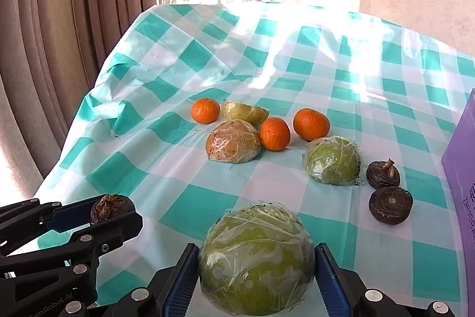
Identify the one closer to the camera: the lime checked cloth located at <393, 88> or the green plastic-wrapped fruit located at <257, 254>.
The green plastic-wrapped fruit

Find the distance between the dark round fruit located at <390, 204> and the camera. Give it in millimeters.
188 millimeters

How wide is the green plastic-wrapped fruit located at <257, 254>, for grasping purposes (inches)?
2.0 inches

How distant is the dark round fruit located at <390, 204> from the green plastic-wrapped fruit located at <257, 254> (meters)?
0.153 meters

